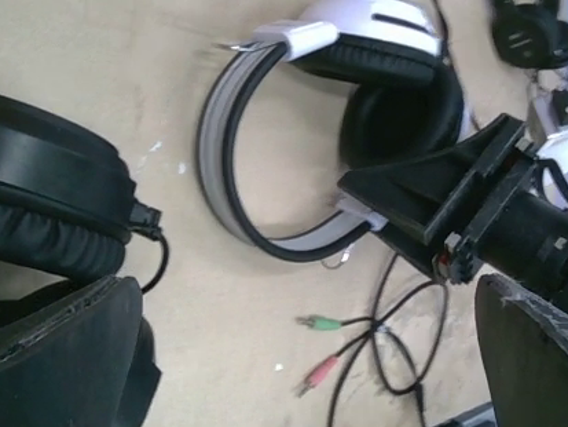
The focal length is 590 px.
(1) Please compute the straight-line distance between point (95, 367) and point (424, 288). Use centimetres. Just the number.
Solution: 47.9
(2) Estimate the camera's range to point (447, 415). Use centimetres. Just the number.
Solution: 62.0
(3) Which is nearer in depth, point (539, 76) or point (95, 367)?
Solution: point (95, 367)
(4) How much is the distance from point (447, 415) to point (106, 148)? Use centimetres. Just the number.
Solution: 51.5
(5) From where this photo was taken, how far away is point (424, 288)? Use centimetres. Just the number.
Solution: 56.9
(6) Say whether point (106, 148) sits closer to the lens than point (495, 99) does. (yes/no)
Solution: yes
(7) How far back from the lens is point (58, 54)? Use centimetres. Just the number.
Solution: 30.3
